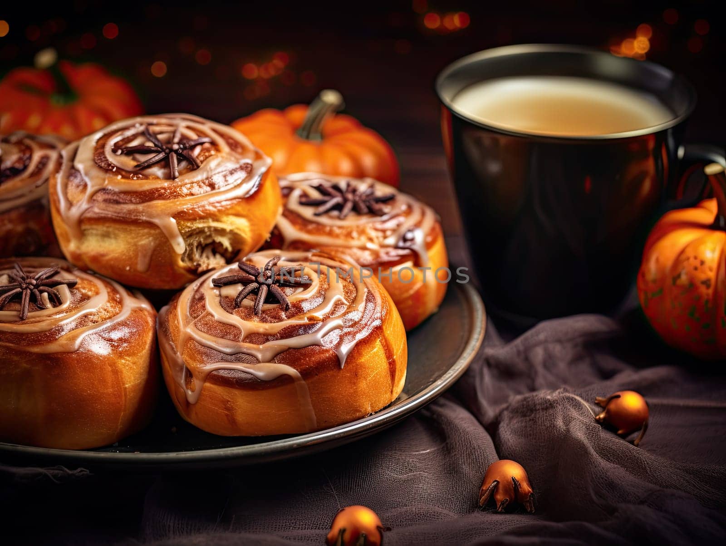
**What is the longest measurement of the chocolate spider decoration seen at (165, 151)? Tell me briefly.**
Estimated 1.3 inches.

**Check whether the width of the glazed cinnamon roll seen at (280, 346) is under 6.2 inches. True or false?**
True

**Give me a length estimate for the creamy coffee in mug. Tell me briefly.**
Around 3.3 inches long.

**Which spans more at its longest, the large orange pumpkin seen at (320, 141) or the mug rim seen at (561, 50)? Tell me briefly.**
The mug rim is the bigger object.

